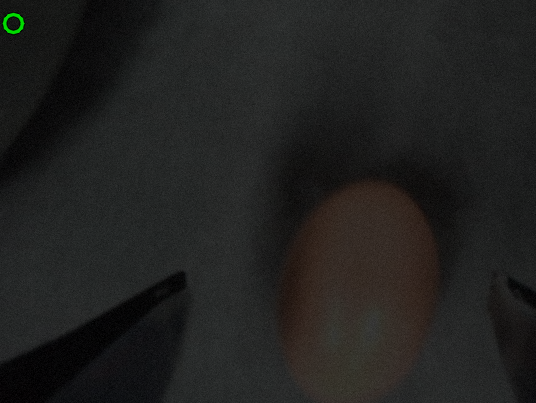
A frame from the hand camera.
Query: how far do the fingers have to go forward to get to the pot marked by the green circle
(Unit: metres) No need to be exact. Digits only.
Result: 0.02
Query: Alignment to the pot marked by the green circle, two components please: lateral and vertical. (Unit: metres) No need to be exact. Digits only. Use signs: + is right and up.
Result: (-0.08, 0.06)
